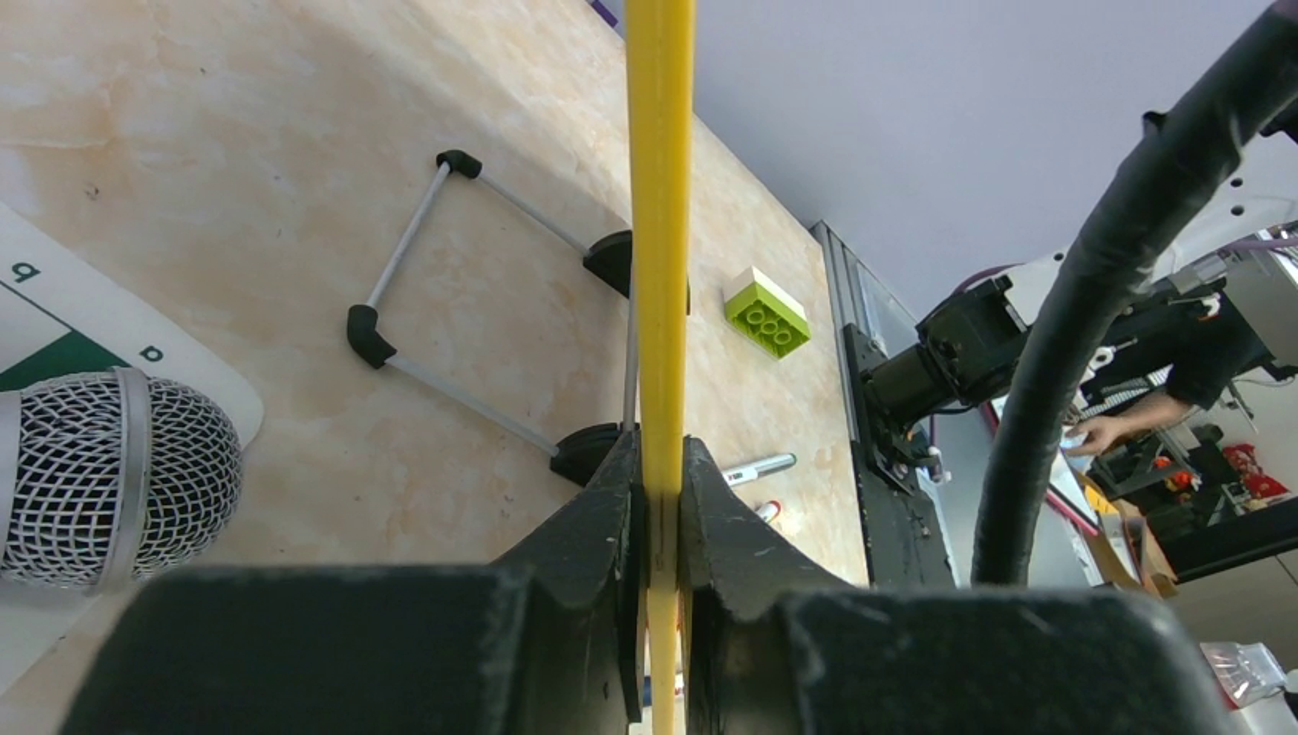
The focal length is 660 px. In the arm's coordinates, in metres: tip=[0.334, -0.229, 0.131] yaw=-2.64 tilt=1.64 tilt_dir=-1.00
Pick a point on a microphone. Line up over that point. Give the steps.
Microphone: at (120, 443)
Going straight down, the gripper lands at: (424, 626)
Offset right in the picture ≈ -0.093 m
Offset up in the picture ≈ -0.009 m, after correcting for the viewing angle (in raw pixels, the point is above the landing spot)
Picture right, in the arm's axes = (cos(yaw), sin(yaw)) = (cos(-2.64), sin(-2.64)) = (-0.877, -0.481)
Picture up, in the arm's axes = (-sin(yaw), cos(yaw)) = (0.481, -0.877)
Move = offset right × picture right + offset up × picture up = -0.093 × (-0.877, -0.481) + (-0.009) × (0.481, -0.877) = (0.077, 0.053) m
Target = tip + move = (0.334, -0.229) + (0.077, 0.053) = (0.411, -0.176) m
Length of the move = √(0.077² + 0.053²) = 0.093 m
Lined up before moving (within 0.02 m)? 0.093 ≥ 0.02, so no
